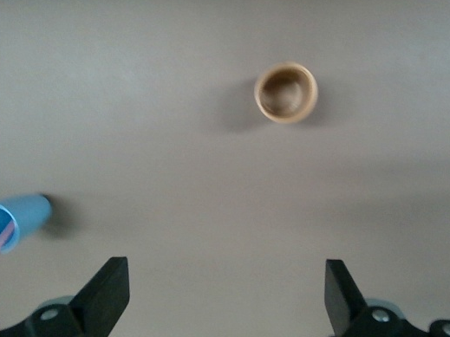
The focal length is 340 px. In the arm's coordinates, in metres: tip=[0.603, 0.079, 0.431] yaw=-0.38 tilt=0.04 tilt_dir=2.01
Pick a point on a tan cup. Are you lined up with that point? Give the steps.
Tan cup: pixel (286, 91)
Going straight down, the gripper lands at: (251, 156)
Error right in the image: about 0.062 m
Error up in the image: about 0.112 m
Image right, in the arm's axes = (cos(yaw), sin(yaw)) = (cos(-0.38), sin(-0.38)) = (0.929, -0.371)
Image up, in the arm's axes = (-sin(yaw), cos(yaw)) = (0.371, 0.929)
Move = error right * image right + error up * image up = 0.062 * (0.929, -0.371) + 0.112 * (0.371, 0.929) = (0.099, 0.081) m
Target = tip + move = (0.603, 0.079) + (0.099, 0.081) = (0.702, 0.160) m
Distance to move = sqrt(0.099^2 + 0.081^2) = 0.128 m
Lined up (within 0.02 m)? 0.128 >= 0.02, so no
